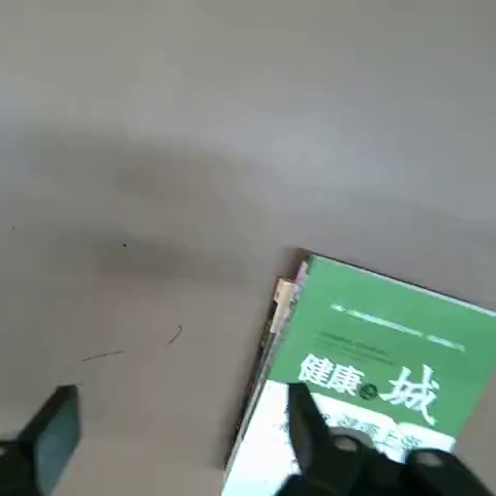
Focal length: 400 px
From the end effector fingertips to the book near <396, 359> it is 0.241 m.
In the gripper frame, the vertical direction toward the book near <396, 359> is down.
